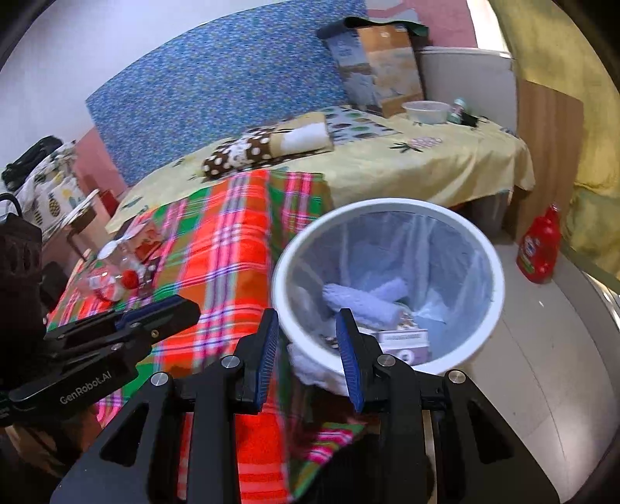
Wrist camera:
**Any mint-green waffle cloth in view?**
No.

**Does the point at <232, 239> lie farther from the camera than the bowl?**
No.

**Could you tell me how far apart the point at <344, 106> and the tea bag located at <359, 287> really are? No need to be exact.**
This image doesn't seem to have a tea bag in it.

**Checking: how far is the plaid-covered table located at <228, 248> from my camera right now? No need to be exact.**
Roughly 0.31 metres.

**If I'm looking through this camera, how far away is the point at <266, 271>? No need to be exact.**
Roughly 0.29 metres.

